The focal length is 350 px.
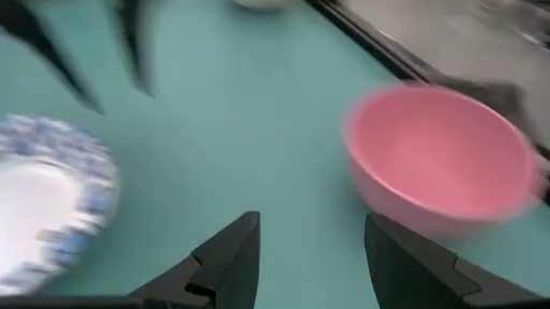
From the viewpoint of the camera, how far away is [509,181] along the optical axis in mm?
267

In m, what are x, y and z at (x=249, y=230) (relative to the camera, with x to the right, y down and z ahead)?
(-0.006, 0.020, 0.090)

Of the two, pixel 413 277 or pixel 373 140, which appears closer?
pixel 413 277

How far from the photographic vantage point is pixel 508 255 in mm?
268

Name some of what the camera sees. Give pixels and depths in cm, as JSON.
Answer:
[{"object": "pink bowl", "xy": [436, 172], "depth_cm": 33.3}]

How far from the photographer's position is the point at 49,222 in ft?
0.89

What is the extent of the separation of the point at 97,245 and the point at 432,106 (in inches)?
12.74

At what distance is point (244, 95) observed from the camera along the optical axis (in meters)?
0.42

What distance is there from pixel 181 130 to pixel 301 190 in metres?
0.15

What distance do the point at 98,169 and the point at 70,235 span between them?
2.66 inches

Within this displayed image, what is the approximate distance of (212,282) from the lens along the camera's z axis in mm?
63

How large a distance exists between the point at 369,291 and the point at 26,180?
302mm

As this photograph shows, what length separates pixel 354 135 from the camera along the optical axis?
301 millimetres

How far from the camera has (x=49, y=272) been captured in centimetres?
23.2

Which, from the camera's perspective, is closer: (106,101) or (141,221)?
(141,221)

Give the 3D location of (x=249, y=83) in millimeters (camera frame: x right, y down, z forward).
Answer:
(-31, -89, 444)

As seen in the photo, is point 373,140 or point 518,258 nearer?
point 518,258

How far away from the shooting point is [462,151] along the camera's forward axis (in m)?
0.32
